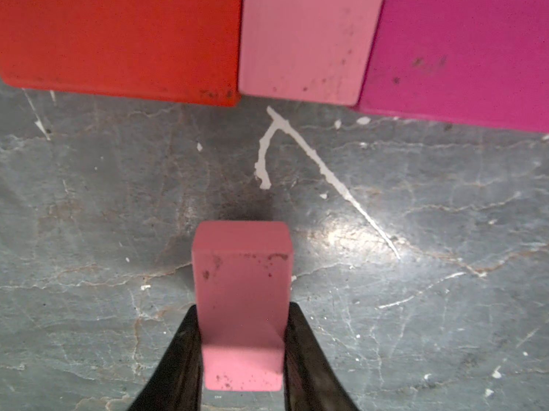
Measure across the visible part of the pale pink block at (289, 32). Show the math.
Actual span ≈ 2.8 cm
Edge pixels: (241, 28), (372, 39)
Span in the image = √((372 - 241)² + (39 - 28)²) = 131 px
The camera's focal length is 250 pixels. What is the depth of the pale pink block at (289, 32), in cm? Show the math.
Depth = focal length × actual span / span in the image = 250 × 2.8 / 131 = 5.3 cm
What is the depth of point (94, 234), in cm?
9.6
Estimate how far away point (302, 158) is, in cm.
7.8
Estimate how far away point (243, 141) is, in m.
0.078
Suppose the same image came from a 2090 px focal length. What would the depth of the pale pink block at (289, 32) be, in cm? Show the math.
Depth = focal length × actual span / span in the image = 2090 × 2.8 / 131 = 44.7 cm
